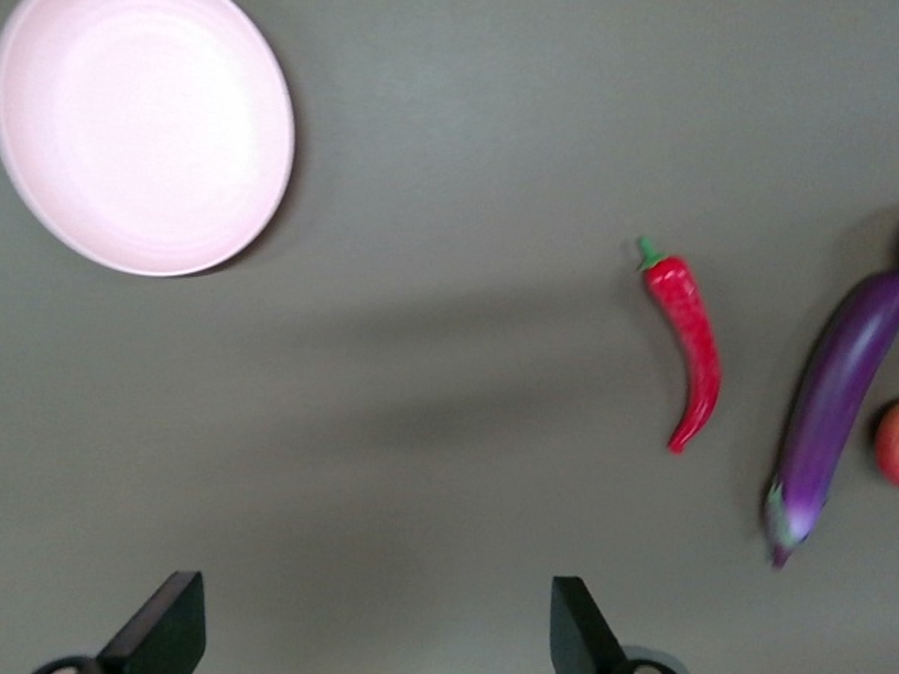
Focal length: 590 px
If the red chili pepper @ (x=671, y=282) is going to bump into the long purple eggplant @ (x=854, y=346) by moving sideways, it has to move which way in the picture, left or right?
Right.
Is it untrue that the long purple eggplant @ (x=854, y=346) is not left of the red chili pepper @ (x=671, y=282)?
No.
